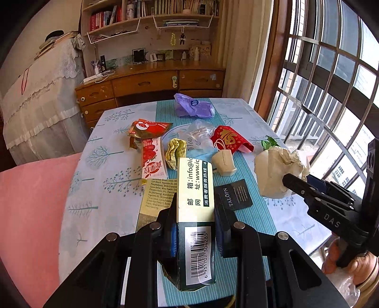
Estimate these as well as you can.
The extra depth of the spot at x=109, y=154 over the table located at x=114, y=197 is 3.3 inches.
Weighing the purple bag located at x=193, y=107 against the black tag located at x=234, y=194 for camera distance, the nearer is the black tag.
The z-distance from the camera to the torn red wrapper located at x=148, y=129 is 14.9 inches.
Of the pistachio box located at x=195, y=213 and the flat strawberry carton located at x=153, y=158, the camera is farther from the flat strawberry carton.
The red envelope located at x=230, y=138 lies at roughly 14.4 inches from the camera.
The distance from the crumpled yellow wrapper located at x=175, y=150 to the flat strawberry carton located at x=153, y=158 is 2.2 inches.
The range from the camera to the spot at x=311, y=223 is 9.7 inches.
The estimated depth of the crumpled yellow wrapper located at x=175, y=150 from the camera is 13.1 inches.
